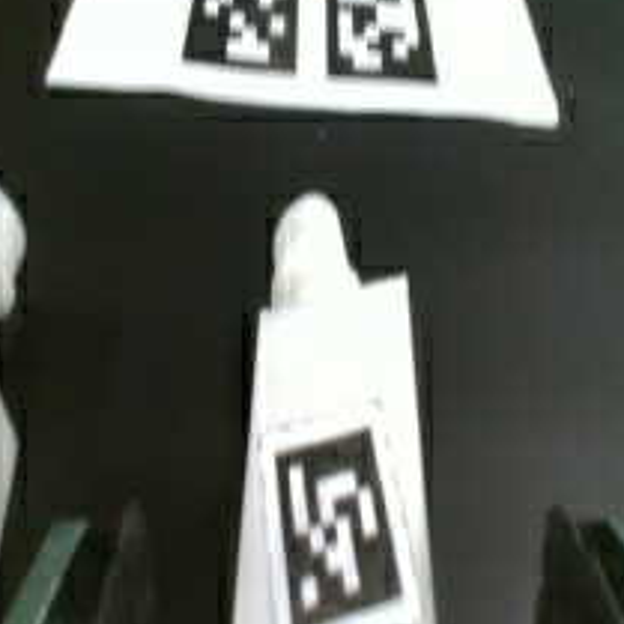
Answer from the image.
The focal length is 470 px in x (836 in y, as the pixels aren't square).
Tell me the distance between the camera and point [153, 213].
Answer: 16.7 cm
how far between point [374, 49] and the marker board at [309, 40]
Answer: 3.0 cm
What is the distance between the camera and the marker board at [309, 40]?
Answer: 21.3 cm
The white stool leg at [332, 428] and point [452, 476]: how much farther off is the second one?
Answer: 3.7 cm
